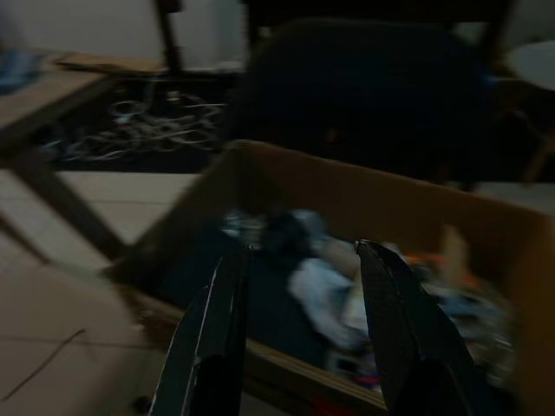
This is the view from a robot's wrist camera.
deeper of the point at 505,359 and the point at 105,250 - the point at 105,250
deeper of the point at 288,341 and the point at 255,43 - the point at 255,43
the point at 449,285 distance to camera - 44 cm
